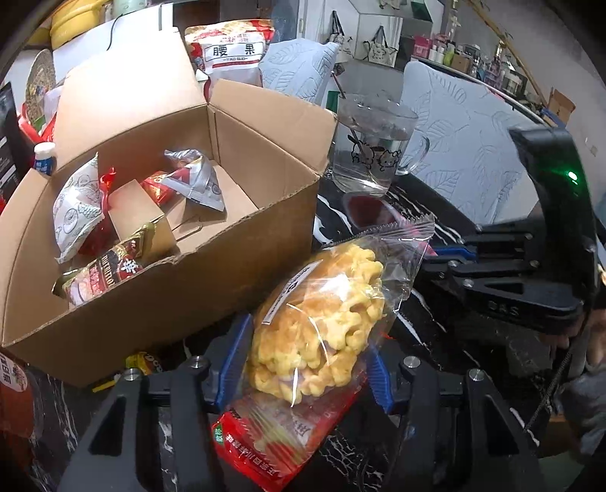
Looking through the camera, the puffed snack bag @ (322, 321) is about 9 cm away.
A straight line from the puffed snack bag @ (322, 321) to the red packet @ (265, 442) would be 9 cm long.
The depth of the cardboard box @ (159, 265) is 8 cm.
Measured from the camera, the point at (300, 455) is 10 cm away.
As far as I can tell, the red packet @ (265, 442) is 10 cm from the camera.
Looking at the point at (381, 77) and the point at (366, 433), what sits nearer the lens is the point at (366, 433).
Of the point at (200, 385) and the point at (347, 310), the one nearer the lens is the point at (200, 385).
The range from the camera to the point at (280, 453) is 10 cm.
